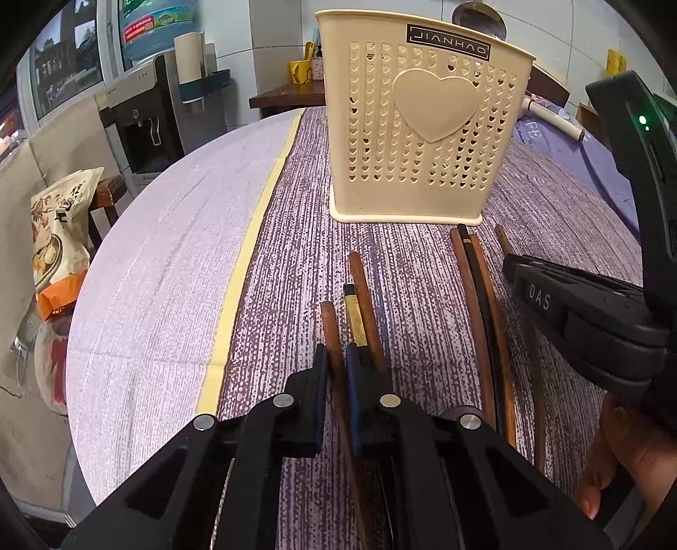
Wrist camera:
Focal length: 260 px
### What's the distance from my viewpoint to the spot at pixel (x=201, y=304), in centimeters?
15.0 centimeters

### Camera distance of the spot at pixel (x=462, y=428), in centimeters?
5.8 centimeters

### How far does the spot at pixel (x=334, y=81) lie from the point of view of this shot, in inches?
4.5 inches

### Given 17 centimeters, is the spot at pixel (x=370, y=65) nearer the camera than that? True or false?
true

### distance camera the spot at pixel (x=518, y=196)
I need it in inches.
9.3 inches

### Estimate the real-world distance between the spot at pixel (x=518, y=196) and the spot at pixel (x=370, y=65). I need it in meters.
0.232 meters

